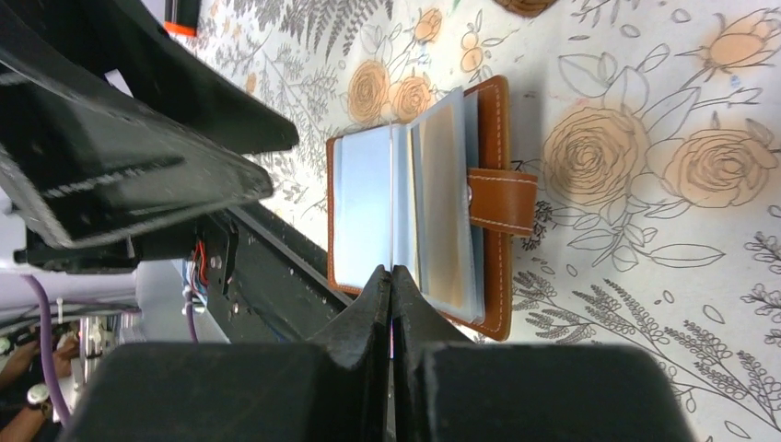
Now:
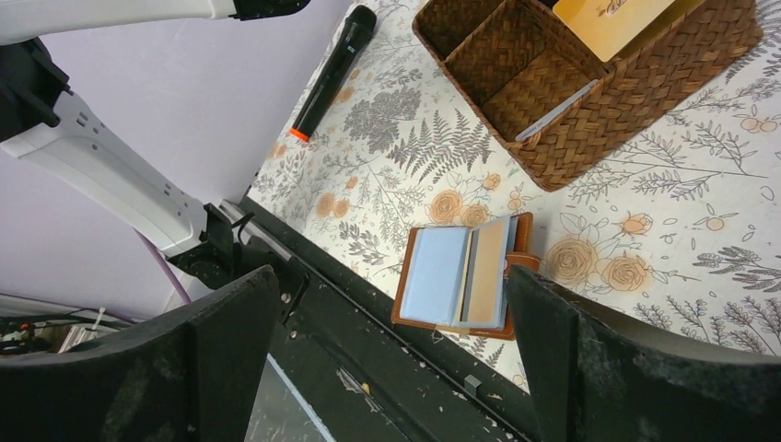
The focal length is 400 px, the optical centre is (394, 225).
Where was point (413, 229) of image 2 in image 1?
[330, 141]
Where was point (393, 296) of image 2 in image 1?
[325, 246]
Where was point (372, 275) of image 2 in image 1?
[298, 220]
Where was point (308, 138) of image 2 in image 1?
[194, 31]
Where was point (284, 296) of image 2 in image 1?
[212, 259]
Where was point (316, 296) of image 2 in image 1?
[248, 256]
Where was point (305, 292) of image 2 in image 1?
[237, 250]
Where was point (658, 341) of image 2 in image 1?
on the gripper
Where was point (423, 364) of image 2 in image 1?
hidden
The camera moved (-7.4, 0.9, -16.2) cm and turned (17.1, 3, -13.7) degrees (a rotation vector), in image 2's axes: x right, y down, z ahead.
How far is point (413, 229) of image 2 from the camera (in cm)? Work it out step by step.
Match in image 1: (330, 141)
Lens distortion: small
With the camera's turn undone = (330, 141) rotated by (-17.1, -3, 13.7) degrees = (317, 245)
Parallax in x = 317 - 413 = -96 px
Pixels from centre = 317 - 394 = -77 px
Depth = (focal length * move right - pixels from centre * move ahead) / parallax = (400 * (-7.4) - (-77) * (-16.2)) / (-96) = (-2960 - 1247.4) / (-96) = -4207.4 / (-96) = 43.8 cm
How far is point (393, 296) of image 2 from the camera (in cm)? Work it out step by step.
Match in image 1: (325, 246)
Lens distortion: small
With the camera's turn undone = (325, 246) rotated by (-17.1, -3, 13.7) degrees = (281, 350)
Parallax in x = 281 - 393 = -112 px
Pixels from centre = 281 - 394 = -113 px
Depth = (focal length * move right - pixels from centre * move ahead) / parallax = (400 * (-7.4) - (-113) * (-16.2)) / (-112) = (-2960 - 1830.6) / (-112) = -4790.6 / (-112) = 42.8 cm
